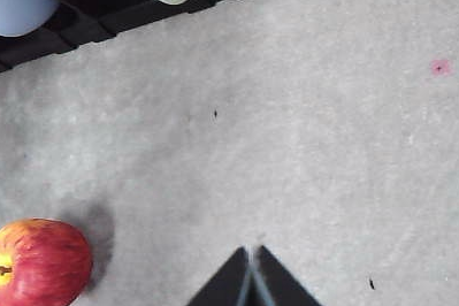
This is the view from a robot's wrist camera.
(1) Along the horizontal axis, is the apple to the left of the gripper?
1) Yes
2) No
Solution: 1
(2) Determine whether a 5 inches forward translation of the gripper leaves the fingertips short of the point level with the apple.
1) Yes
2) No
Solution: 1
